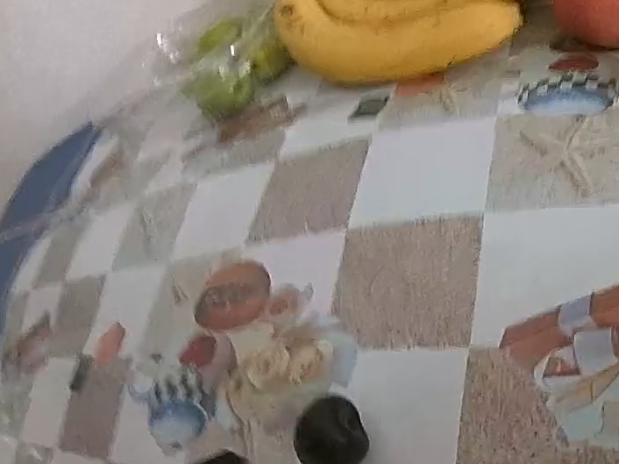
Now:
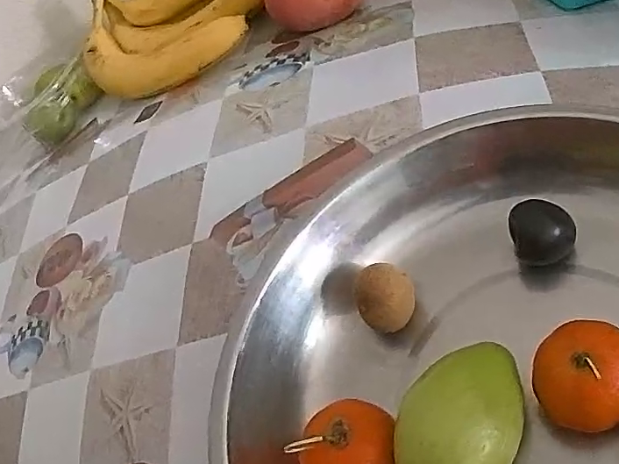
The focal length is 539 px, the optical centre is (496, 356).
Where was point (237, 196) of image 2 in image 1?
[541, 287]
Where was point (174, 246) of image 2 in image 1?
[436, 341]
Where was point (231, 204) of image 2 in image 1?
[532, 299]
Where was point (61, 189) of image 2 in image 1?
[236, 187]
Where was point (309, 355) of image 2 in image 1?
out of view
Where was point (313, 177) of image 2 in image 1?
out of view
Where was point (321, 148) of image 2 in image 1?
out of view
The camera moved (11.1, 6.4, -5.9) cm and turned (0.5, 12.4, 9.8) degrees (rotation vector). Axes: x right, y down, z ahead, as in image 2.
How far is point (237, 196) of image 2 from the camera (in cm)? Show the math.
Same point in image 1: (541, 287)
Lens distortion: too large to triangulate
Depth ≈ 25.9 cm
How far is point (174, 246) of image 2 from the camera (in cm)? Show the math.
Same point in image 1: (436, 341)
Lens distortion: too large to triangulate
Depth ≈ 25.4 cm
